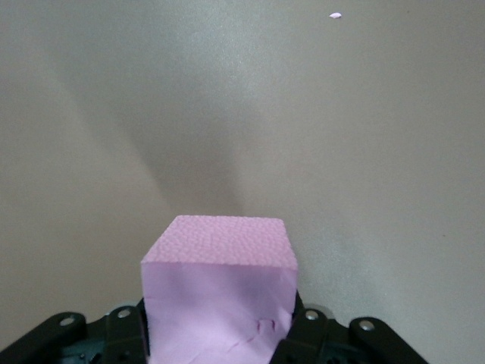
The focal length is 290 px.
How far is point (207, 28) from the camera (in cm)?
24.1
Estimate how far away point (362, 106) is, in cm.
24.5
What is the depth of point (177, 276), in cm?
11.1
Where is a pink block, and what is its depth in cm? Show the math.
Pixel: (220, 274)
Opposite edges: (143, 289), (295, 289)
Size in the image = 295 - 143 = 152 px
Actual size ≈ 5.9 cm
Depth = focal length · actual size / size in the image = 290 · 5.9 / 152 = 11.3 cm
